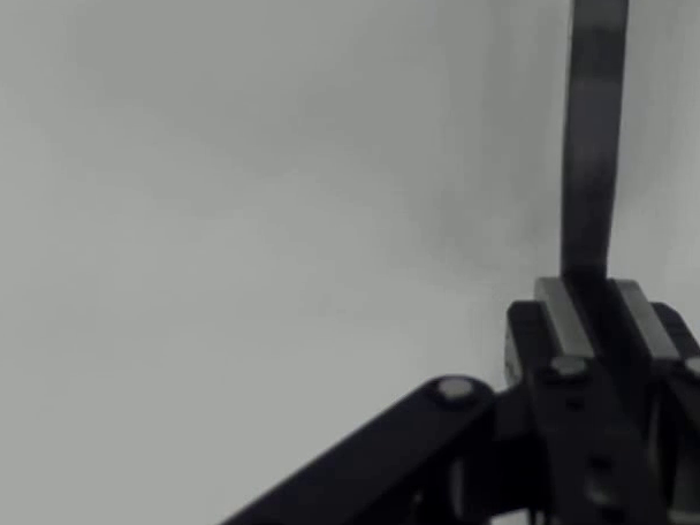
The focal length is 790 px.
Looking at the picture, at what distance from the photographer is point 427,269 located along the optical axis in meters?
0.184

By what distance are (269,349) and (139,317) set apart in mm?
32

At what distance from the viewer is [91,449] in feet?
0.679

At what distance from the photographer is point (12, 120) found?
0.604 feet

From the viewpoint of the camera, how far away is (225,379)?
19.8 centimetres

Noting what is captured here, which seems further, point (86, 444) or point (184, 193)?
point (86, 444)

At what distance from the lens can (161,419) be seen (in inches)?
7.97

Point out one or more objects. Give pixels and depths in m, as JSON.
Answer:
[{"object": "silver knife", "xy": [596, 86], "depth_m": 0.152}]

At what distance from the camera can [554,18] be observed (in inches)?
6.50

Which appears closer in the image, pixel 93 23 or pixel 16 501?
pixel 93 23

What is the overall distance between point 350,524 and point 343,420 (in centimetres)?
10.5

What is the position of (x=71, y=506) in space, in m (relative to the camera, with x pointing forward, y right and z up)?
(0.212, -0.070, -0.062)

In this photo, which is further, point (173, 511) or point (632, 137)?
point (173, 511)

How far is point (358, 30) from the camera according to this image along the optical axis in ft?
0.559

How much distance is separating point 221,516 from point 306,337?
0.055 meters

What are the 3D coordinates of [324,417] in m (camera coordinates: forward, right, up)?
(0.198, -0.006, -0.038)

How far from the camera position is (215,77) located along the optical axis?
0.579 feet
